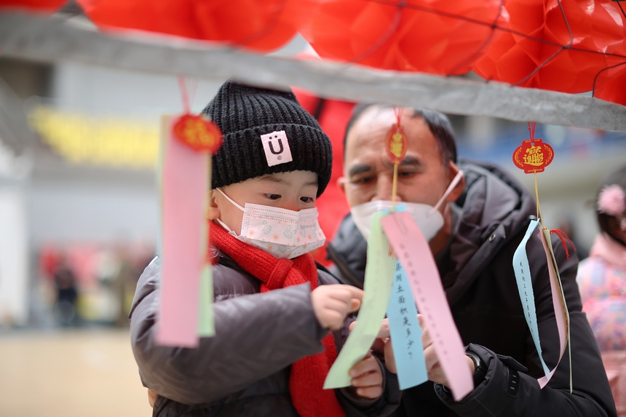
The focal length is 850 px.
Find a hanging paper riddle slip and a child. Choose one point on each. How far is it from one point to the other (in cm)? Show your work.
Hanging paper riddle slip: at (522, 268), depth ≈ 107.7 cm
Child: at (261, 279), depth ≈ 107.6 cm
Gap in the image plane ≈ 32.9 cm
Depth gap = 107.7 - 107.6 = 0.1 cm
Total distance = sqrt(gap in the image plane^2 + depth gap^2) = sqrt(32.9^2 + 0.1^2) = 32.9 cm
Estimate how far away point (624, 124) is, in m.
1.053
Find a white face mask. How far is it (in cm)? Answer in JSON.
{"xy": [414, 209], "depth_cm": 130.9}
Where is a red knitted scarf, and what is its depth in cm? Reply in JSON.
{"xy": [283, 278], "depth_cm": 106.7}
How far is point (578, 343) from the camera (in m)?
1.186
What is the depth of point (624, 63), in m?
1.072
